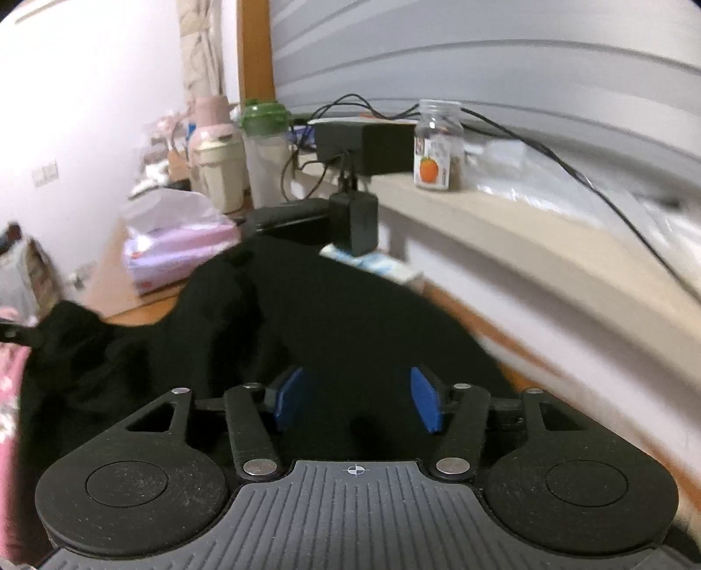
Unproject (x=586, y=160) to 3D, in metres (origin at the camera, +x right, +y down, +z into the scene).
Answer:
(0.184, -0.109, 0.206)

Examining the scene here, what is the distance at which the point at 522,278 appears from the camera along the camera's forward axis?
22.1 centimetres

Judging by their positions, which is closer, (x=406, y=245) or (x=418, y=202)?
(x=418, y=202)

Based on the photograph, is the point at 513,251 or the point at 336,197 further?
the point at 336,197

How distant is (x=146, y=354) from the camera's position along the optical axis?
21.9cm

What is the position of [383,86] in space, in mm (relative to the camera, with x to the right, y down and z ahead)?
(29, -271, 369)

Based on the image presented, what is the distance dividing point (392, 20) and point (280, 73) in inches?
18.25

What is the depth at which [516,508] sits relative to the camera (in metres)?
0.04

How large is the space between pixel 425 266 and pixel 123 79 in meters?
1.55

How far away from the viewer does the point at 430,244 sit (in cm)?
29.5

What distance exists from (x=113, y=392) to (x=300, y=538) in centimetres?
22.7

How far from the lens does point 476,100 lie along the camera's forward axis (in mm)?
269

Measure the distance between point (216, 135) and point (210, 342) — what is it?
46.3 cm

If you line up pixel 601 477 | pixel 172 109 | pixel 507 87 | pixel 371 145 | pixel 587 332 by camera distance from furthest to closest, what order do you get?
pixel 172 109 → pixel 371 145 → pixel 507 87 → pixel 587 332 → pixel 601 477

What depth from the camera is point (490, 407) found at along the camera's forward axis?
0.269 feet

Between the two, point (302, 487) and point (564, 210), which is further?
point (564, 210)

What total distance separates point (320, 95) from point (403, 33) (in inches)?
9.64

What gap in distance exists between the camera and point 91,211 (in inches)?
44.13

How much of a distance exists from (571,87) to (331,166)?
275 millimetres

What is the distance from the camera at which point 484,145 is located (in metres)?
0.27

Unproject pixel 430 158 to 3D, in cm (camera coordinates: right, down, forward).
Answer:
(5.8, -11.4, 25.7)

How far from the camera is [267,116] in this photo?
43.0 cm

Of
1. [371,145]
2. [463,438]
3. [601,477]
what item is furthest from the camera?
[371,145]
